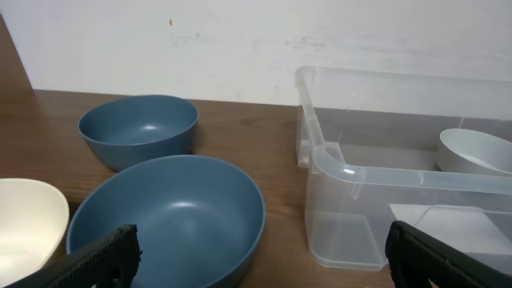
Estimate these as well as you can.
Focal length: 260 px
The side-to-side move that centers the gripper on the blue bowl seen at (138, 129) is twenty-one centimetres to the left.
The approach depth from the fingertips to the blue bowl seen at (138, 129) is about thirty-six centimetres.
